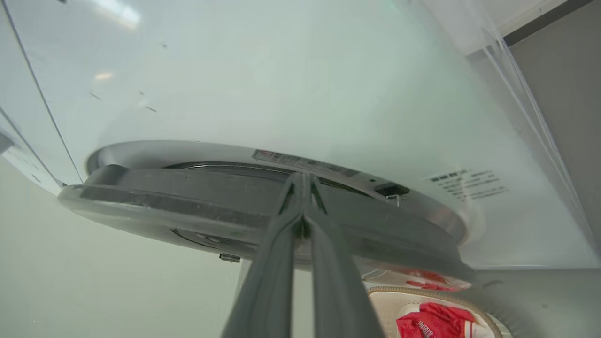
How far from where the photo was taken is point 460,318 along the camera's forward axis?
0.472 meters
